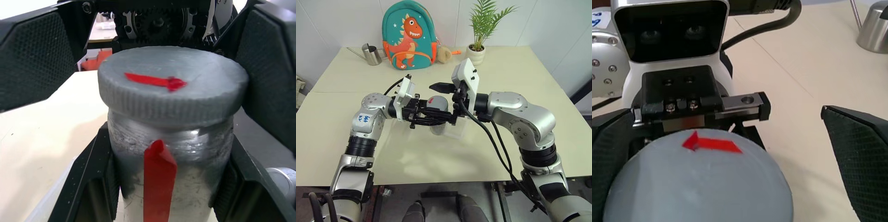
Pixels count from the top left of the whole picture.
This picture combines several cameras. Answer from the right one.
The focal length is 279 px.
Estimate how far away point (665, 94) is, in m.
0.128
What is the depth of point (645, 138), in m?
0.131
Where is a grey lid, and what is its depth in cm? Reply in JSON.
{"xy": [699, 199], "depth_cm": 6.8}
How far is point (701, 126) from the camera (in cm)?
13.1
